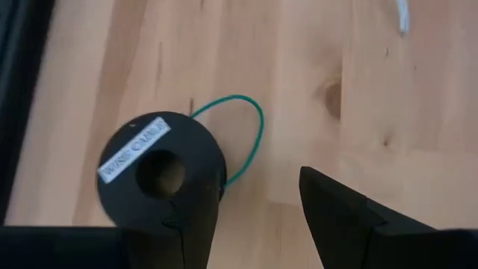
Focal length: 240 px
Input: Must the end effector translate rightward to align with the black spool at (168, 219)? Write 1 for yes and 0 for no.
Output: 0
